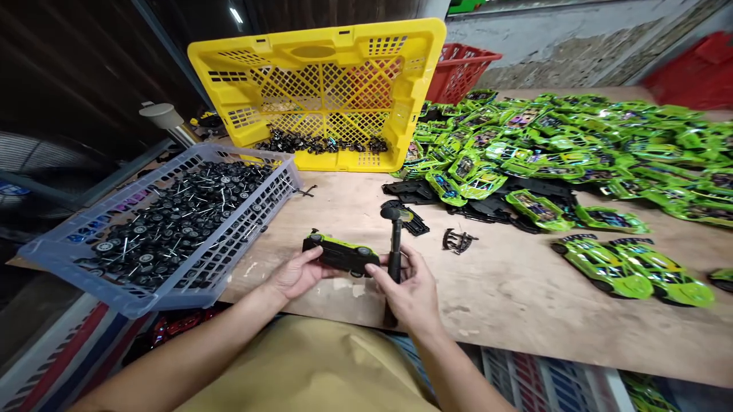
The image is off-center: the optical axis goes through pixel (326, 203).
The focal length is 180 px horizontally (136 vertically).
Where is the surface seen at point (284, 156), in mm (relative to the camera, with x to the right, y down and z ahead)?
(-97, -142, 407)

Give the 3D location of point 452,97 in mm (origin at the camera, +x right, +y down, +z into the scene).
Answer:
(485, -542, 688)

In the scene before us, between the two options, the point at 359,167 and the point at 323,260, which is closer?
the point at 323,260

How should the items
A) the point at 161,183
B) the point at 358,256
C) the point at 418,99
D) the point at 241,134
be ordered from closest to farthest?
the point at 358,256
the point at 418,99
the point at 161,183
the point at 241,134

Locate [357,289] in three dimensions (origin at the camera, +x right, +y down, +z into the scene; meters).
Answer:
(0.055, 0.209, 0.322)

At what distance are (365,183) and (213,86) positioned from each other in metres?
0.46

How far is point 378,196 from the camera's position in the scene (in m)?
0.47

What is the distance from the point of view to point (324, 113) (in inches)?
21.43

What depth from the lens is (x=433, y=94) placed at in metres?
0.69

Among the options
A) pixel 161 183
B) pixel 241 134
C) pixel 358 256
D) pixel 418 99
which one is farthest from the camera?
pixel 241 134

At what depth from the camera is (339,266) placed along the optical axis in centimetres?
29.0

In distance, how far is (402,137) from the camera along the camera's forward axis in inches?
16.71

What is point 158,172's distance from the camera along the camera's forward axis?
1.363ft

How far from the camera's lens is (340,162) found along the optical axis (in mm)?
544

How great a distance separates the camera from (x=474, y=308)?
290 millimetres

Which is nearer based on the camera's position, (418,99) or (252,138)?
(418,99)

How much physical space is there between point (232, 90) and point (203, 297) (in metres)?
0.60

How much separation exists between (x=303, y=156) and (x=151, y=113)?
380 mm

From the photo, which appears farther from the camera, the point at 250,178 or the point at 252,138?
the point at 252,138

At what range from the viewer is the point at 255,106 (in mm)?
536

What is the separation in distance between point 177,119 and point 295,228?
0.47 m

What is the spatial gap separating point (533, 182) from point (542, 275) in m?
0.29

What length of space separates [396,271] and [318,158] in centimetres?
46.9
